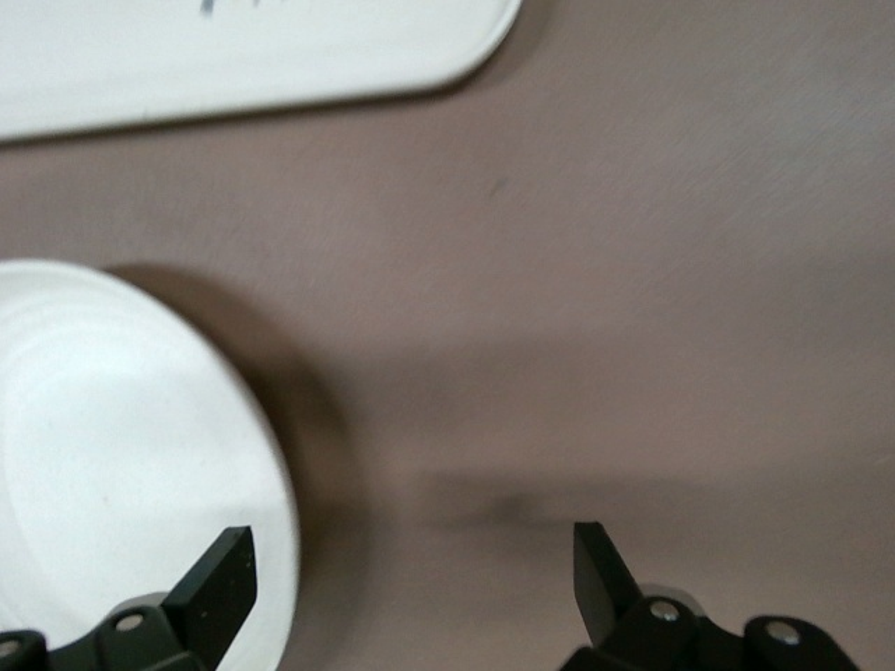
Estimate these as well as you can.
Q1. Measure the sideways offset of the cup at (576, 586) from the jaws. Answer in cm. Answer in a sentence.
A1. I don't see the cup anywhere in the frame.

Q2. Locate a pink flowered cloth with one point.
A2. I don't see a pink flowered cloth.

